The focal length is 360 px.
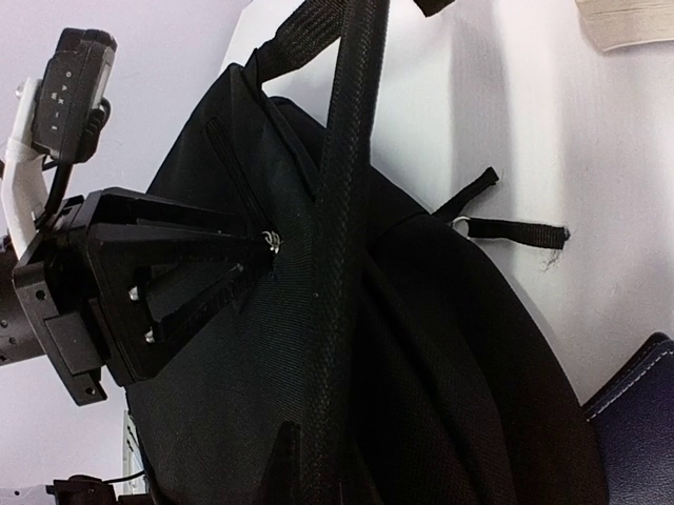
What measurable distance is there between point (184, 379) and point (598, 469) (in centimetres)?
22.3

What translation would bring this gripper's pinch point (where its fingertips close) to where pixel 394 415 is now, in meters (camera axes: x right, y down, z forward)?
(0.017, -0.003, 0.007)

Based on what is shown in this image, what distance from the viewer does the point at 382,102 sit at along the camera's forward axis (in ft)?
0.760

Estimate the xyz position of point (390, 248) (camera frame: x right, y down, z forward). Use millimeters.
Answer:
(26, -2, 155)

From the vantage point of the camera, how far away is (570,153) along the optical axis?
13.5 cm

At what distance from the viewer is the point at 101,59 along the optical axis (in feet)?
0.333

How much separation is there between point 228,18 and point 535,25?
558 mm

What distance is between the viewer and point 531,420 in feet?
0.350

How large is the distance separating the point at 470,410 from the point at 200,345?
0.154 metres

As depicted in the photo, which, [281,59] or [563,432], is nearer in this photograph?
[563,432]

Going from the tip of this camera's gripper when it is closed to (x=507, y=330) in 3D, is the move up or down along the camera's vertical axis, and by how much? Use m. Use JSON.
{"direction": "up", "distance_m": 0.022}

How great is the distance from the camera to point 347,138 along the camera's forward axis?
7.2 cm

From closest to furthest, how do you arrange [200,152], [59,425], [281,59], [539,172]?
[539,172] < [281,59] < [200,152] < [59,425]

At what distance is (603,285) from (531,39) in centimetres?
13.5

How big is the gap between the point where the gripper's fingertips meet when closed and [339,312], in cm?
4.4

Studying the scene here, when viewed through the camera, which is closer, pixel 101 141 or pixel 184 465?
pixel 184 465

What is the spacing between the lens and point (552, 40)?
144 mm

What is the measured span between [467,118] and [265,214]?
120 mm

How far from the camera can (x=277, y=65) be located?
0.610ft

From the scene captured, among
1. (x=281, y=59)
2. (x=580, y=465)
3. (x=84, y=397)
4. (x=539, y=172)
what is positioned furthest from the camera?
(x=281, y=59)

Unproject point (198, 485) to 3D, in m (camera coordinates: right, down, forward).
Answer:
(-0.084, 0.150, 0.190)

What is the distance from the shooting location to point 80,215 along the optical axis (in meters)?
0.130

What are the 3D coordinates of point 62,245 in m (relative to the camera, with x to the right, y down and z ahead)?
(-0.101, -0.003, 0.112)

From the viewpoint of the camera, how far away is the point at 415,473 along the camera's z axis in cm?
8.9

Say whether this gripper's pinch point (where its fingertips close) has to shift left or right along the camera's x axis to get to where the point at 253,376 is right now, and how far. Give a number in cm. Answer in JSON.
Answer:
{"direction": "left", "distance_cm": 3.8}

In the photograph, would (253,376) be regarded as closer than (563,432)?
No

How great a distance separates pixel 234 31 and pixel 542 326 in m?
0.642
